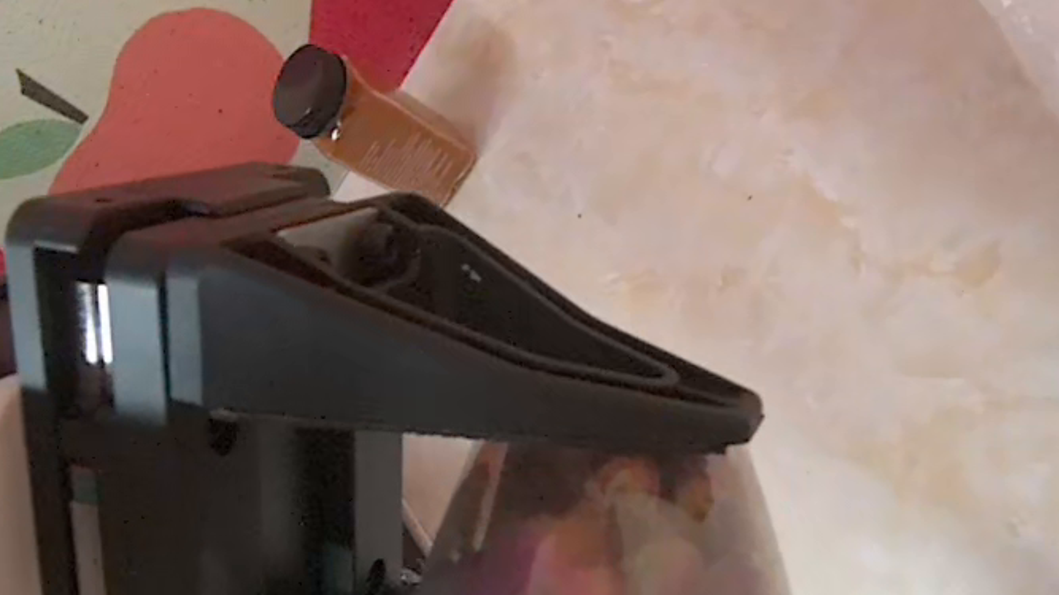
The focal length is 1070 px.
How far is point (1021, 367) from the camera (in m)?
0.410
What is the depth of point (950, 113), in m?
0.446
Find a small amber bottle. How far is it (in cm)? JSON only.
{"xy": [381, 135], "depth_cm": 56.7}
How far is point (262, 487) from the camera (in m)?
0.169
